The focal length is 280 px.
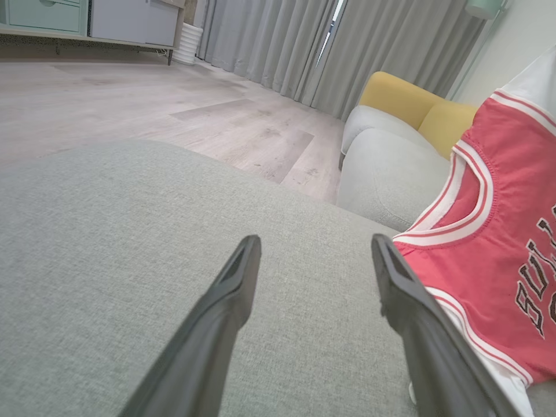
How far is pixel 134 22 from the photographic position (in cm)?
210.1

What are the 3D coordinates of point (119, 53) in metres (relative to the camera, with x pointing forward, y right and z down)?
(2.462, -1.273, -1.253)

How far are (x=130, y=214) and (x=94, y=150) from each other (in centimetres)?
15.9

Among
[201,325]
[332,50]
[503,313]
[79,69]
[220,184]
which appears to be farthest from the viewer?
[332,50]

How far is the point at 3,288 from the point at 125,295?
0.220 feet

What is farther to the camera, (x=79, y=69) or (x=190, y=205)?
(x=79, y=69)

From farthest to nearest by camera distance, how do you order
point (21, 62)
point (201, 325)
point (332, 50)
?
1. point (332, 50)
2. point (21, 62)
3. point (201, 325)

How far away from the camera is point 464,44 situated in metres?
2.890

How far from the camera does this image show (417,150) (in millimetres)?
1198

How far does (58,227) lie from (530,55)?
261.8 cm

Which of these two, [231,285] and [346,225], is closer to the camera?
[231,285]

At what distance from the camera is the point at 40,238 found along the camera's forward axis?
8.70 inches

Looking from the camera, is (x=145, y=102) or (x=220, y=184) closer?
(x=220, y=184)

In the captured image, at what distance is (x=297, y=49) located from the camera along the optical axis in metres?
3.333

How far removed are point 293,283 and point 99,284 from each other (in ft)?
0.460

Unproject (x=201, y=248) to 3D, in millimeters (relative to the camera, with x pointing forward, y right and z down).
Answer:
(253, -65, 34)

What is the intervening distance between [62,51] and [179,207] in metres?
2.345

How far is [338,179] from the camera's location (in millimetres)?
1661

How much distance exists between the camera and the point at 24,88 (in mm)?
1331

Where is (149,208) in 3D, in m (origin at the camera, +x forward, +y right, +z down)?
(0.285, -0.121, 0.001)

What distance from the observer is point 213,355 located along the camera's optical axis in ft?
0.214

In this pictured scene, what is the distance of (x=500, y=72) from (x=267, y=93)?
2237 mm

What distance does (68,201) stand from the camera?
266mm
